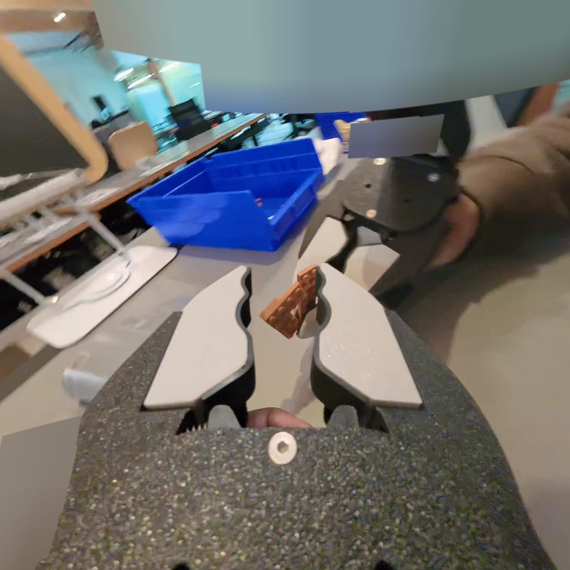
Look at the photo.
1. Tell me how far into the scene the point at x=302, y=373 sits, measured from the camera.
A. 21.1 cm
B. 60.6 cm
C. 30.0 cm
D. 42.6 cm
A
2. What is the direct line distance between the point at x=23, y=73 and the point at x=541, y=442?
A. 32.7 cm
B. 71.8 cm
C. 14.9 cm
D. 6.8 cm
B
3. In this image, which is closer: the point at x=23, y=73 or the point at x=307, y=308?
A. the point at x=23, y=73
B. the point at x=307, y=308
B
4. Tell me the distance between the camera and the point at x=529, y=334.
A. 18.6 cm
B. 68.6 cm
C. 35.7 cm
D. 9.7 cm
A
5. How far back from the lens is the point at x=323, y=397?
A. 7.5 cm
B. 1.0 cm
C. 3.8 cm
D. 1.9 cm
A
6. How far off is the point at x=161, y=407 from whoever took this picture?
A. 1.2 cm
B. 6.1 cm
C. 3.5 cm
D. 2.0 cm
B
